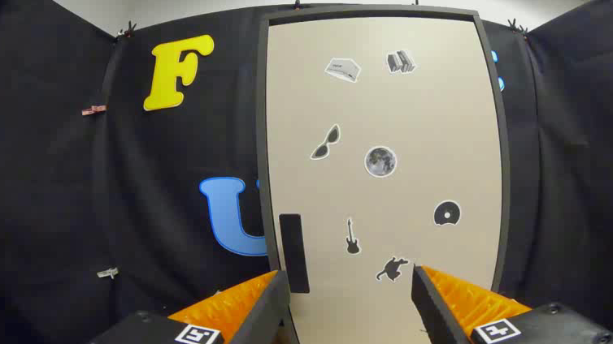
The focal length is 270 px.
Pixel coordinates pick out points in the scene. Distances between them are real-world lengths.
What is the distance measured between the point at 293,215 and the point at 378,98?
8.47 inches

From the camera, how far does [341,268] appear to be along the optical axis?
352 mm

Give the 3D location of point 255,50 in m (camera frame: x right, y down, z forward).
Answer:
(-0.179, -0.444, 0.772)

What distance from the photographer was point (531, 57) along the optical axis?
2.446 ft

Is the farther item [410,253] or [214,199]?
[214,199]

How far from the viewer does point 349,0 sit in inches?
32.58

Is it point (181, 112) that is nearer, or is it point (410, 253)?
point (410, 253)

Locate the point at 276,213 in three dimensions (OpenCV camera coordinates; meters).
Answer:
(-0.042, 0.066, 0.361)

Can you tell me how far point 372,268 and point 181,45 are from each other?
96.0 centimetres

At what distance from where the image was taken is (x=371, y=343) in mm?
355

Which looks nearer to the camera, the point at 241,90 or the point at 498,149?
the point at 498,149

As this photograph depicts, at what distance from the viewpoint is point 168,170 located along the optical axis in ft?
2.547

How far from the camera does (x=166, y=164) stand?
777 mm

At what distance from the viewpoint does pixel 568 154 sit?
63.9cm

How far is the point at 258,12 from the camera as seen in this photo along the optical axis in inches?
30.39

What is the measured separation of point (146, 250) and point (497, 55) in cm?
157.3

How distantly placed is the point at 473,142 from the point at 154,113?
901 mm

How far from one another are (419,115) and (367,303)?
324 mm

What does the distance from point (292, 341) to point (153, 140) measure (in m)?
0.766

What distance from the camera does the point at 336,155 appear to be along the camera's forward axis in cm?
34.8

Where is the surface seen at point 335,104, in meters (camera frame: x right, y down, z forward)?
(0.037, -0.105, 0.346)
